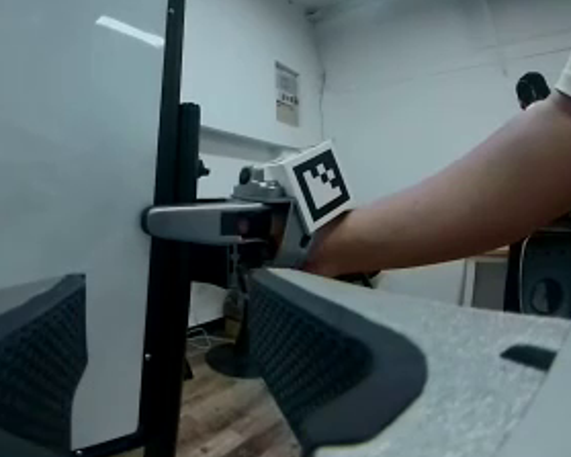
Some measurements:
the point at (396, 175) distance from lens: 3.21 m
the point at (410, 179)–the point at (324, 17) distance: 2.07 m
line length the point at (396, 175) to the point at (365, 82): 1.01 m
